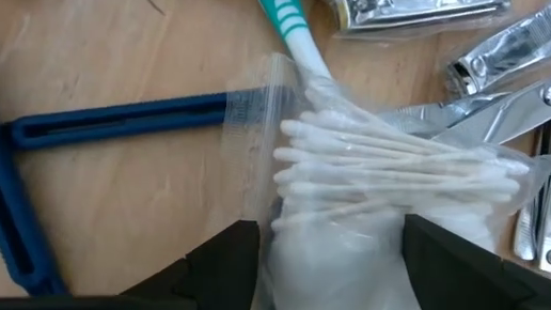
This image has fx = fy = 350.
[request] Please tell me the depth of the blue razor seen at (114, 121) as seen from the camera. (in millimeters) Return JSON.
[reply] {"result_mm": 116}
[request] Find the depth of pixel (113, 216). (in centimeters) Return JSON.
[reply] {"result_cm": 11.9}
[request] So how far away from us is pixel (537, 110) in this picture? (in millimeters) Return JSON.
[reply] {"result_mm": 128}
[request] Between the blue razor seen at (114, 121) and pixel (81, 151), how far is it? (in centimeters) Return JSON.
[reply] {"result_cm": 1.6}
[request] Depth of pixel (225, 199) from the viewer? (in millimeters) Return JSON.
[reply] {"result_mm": 123}
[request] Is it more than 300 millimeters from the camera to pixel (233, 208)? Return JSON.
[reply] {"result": false}
